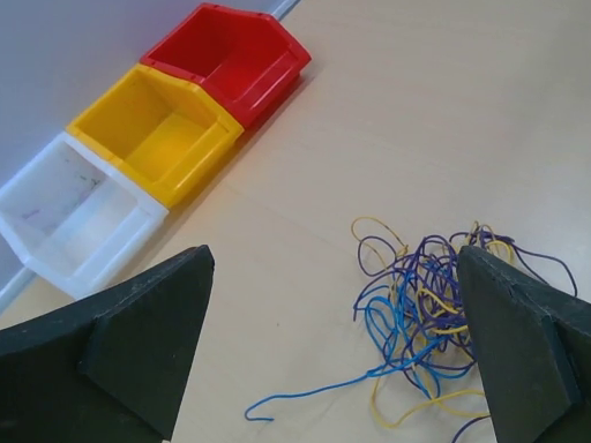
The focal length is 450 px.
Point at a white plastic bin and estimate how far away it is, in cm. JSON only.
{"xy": [69, 215], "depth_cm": 55.3}
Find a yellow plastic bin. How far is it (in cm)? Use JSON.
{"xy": [155, 126], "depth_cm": 59.4}
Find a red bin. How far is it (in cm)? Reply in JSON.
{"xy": [237, 53], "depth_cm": 62.1}
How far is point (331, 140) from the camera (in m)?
0.486
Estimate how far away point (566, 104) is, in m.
0.413
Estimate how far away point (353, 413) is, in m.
0.325
